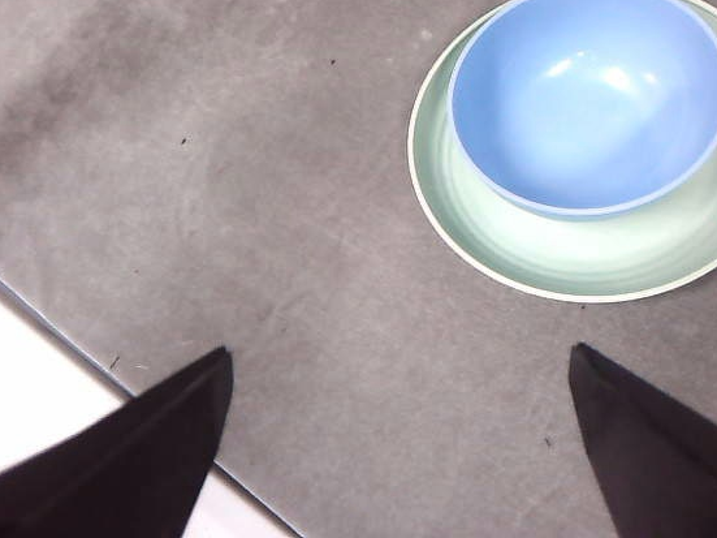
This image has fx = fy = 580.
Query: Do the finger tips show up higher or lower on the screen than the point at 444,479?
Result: higher
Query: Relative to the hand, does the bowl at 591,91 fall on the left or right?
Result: right
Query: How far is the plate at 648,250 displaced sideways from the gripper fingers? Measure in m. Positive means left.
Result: -0.131
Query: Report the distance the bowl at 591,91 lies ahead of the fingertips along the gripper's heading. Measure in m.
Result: 0.259
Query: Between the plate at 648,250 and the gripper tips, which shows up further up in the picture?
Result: the plate at 648,250
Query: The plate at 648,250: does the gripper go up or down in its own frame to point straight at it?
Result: down
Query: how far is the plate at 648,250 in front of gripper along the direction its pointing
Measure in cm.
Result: 18.3
